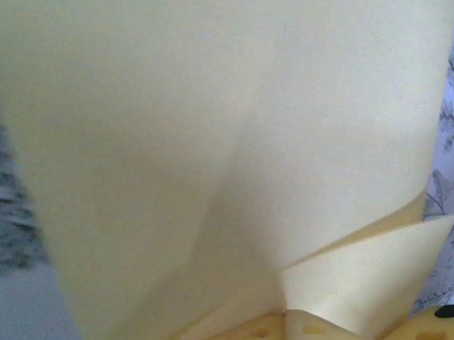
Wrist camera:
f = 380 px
What's the distance between the gripper's fingertips and the paper sheet at (216,115)?
a. 5.7 cm b. 10.5 cm
a
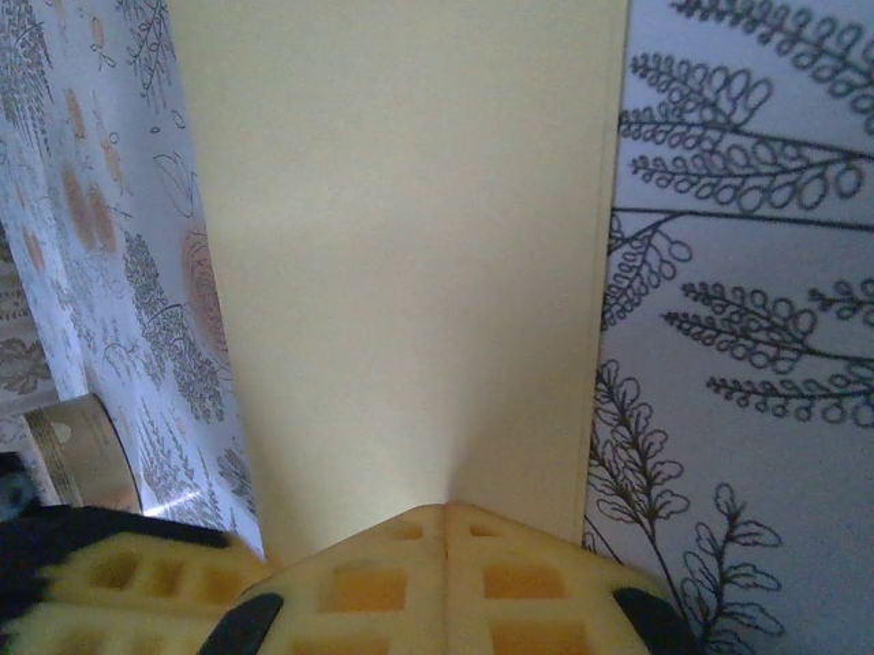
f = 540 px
What's the distance between the gripper's fingertips and the pale yellow paper sheet at (404,156)?
a. 2.0 cm b. 11.0 cm c. 3.6 cm d. 6.3 cm
d
